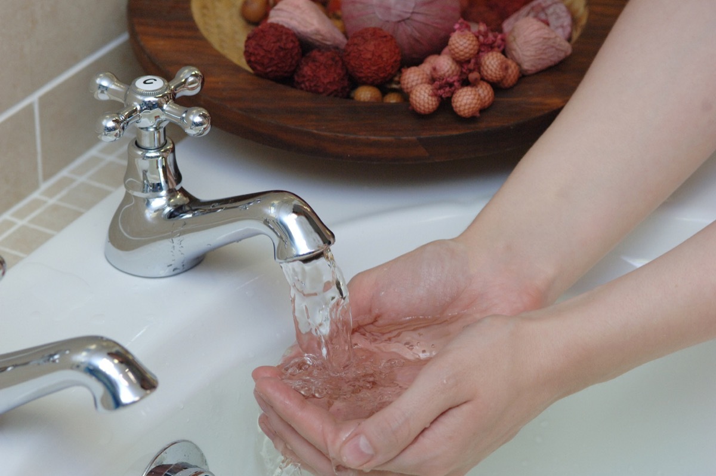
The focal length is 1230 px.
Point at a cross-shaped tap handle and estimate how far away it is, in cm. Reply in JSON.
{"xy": [150, 106], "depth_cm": 63.1}
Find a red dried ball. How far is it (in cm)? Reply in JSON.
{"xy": [372, 56], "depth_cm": 78.2}
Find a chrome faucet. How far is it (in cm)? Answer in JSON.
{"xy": [171, 208], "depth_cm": 66.4}
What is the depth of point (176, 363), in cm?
68.9
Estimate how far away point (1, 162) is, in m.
0.766
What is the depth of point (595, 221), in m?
0.738
